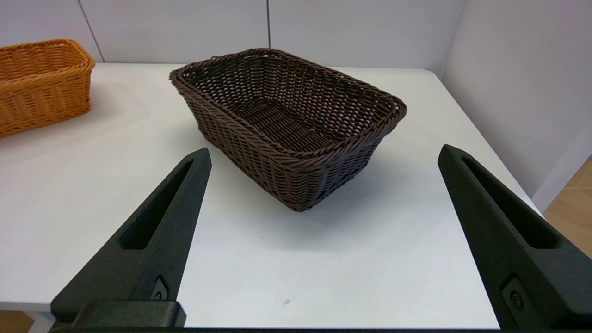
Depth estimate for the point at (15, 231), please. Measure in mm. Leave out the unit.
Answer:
330
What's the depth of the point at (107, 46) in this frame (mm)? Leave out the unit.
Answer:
714
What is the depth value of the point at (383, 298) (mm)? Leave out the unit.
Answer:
269
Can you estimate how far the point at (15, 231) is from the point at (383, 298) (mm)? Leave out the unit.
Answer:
398
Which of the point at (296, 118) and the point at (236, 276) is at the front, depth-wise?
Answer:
point at (236, 276)
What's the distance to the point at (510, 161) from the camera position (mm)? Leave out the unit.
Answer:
462
